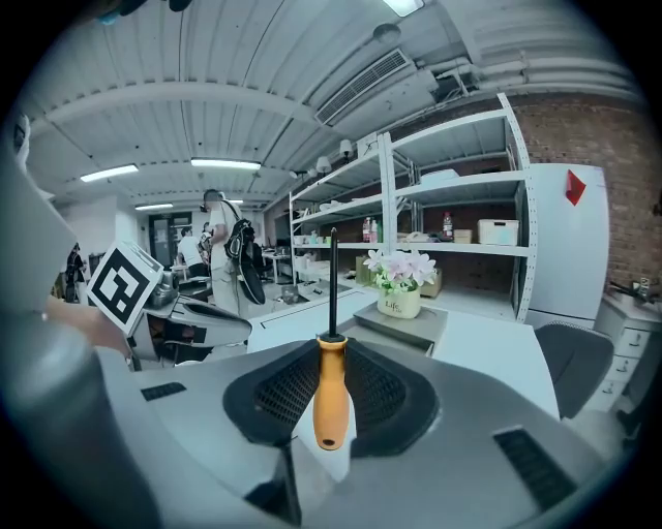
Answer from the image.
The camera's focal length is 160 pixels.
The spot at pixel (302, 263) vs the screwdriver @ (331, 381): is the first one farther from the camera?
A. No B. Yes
B
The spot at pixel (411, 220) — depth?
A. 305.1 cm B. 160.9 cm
B
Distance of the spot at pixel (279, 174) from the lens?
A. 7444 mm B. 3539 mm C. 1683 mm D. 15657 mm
B
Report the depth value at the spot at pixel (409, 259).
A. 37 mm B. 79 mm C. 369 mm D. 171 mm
C
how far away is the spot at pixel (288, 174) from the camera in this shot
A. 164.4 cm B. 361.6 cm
B
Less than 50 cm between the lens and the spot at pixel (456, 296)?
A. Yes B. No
B
